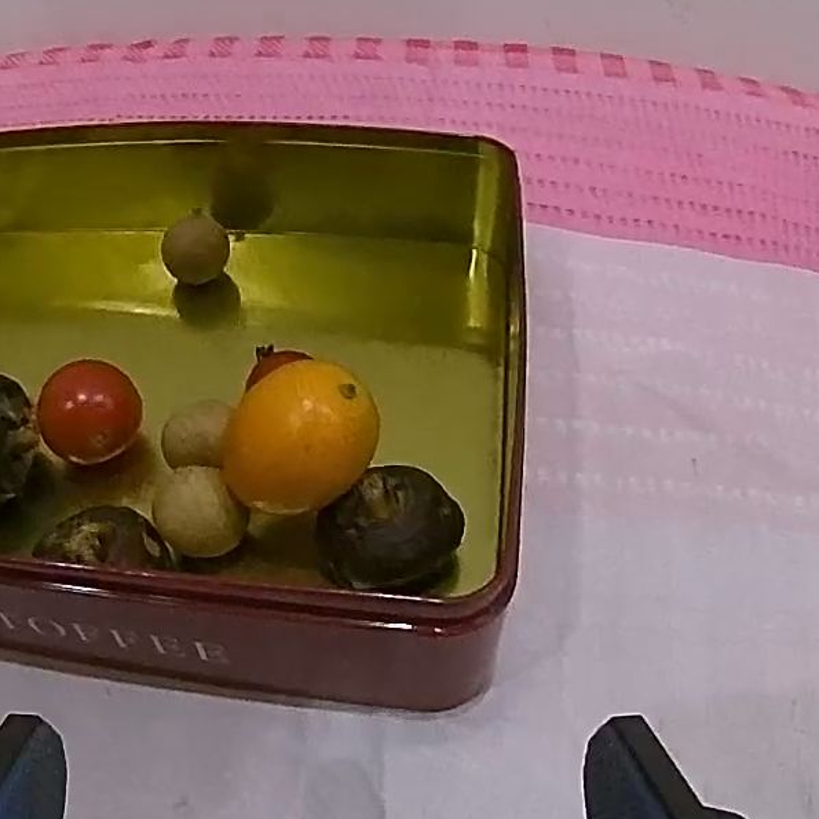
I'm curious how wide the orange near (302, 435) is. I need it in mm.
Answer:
Around 41 mm
